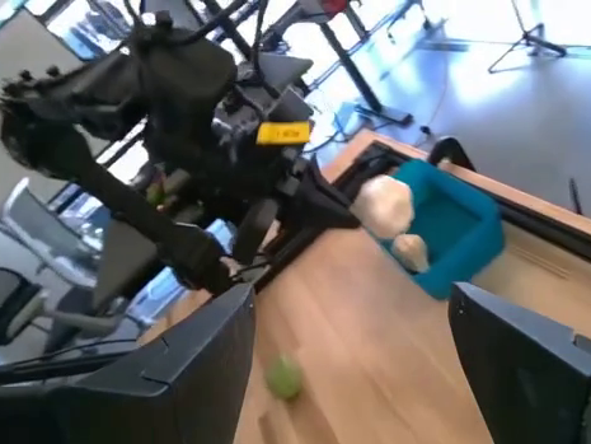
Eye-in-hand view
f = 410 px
Prompt: the move, not forward, that aims the claw at the green fruit seen at [284, 374]?
Response: 0.059 m to the left, then 0.298 m down.

Prompt: Say whether the whitish garlic bulb seen at [408, 248] is left of the gripper. Yes or no?
Response: No.

Prompt: If we only count the gripper's forward direction, how far is the whitish garlic bulb seen at [408, 248] from the fingertips?
Response: 0.382 m.

